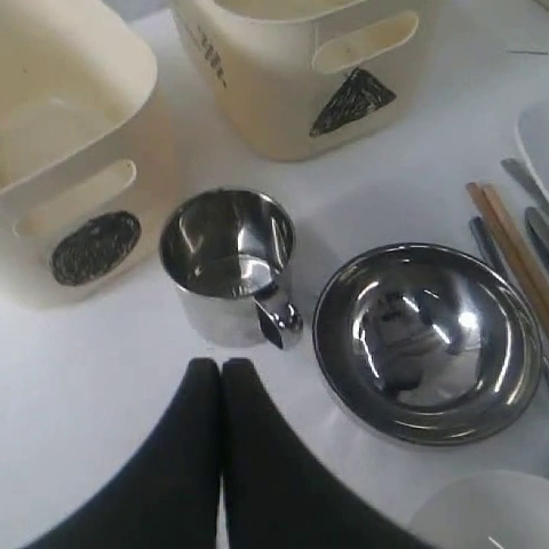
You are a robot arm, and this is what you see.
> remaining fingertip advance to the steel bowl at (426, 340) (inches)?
It's 7.3in.
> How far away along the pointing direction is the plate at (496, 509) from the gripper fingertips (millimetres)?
Something like 118mm.
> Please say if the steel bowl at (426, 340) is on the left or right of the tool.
I'm going with right.
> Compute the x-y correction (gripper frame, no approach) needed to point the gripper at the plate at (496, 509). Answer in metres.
Move the gripper 0.139m right and 0.148m down.
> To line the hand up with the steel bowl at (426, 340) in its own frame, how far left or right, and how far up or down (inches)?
Move 4.7in right and 3.6in down.
